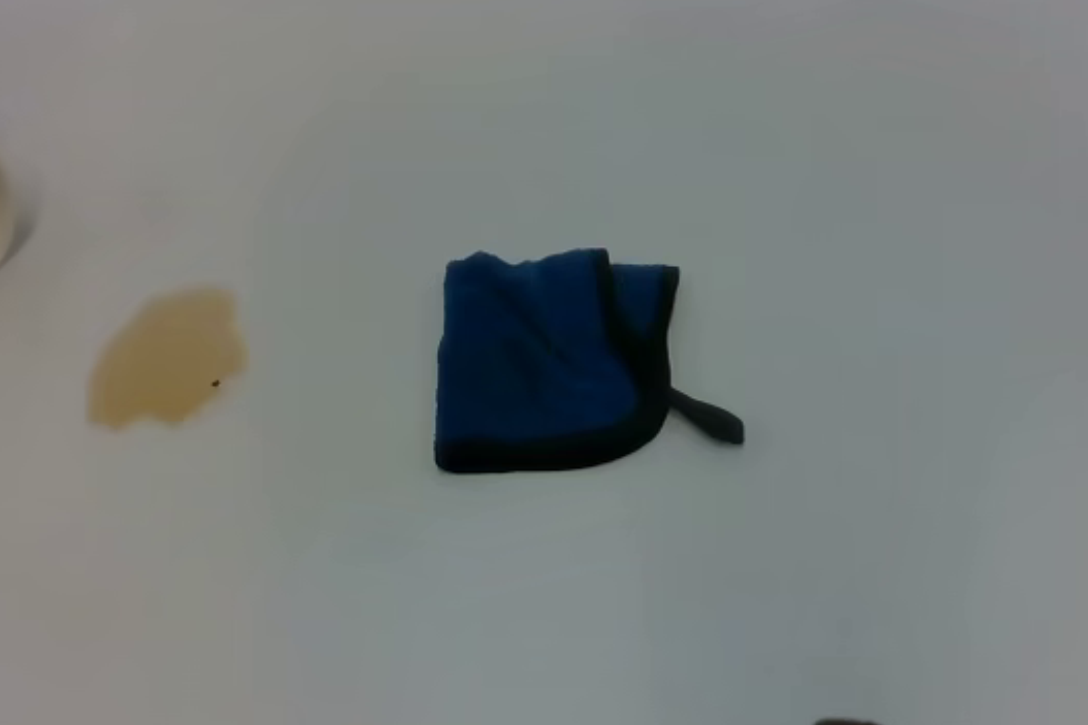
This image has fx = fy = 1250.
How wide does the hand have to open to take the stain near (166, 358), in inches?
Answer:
2.8
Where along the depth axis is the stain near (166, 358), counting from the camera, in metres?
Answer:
0.599
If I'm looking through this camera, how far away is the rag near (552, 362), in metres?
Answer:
0.578
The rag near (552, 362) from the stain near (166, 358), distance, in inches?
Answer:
7.3
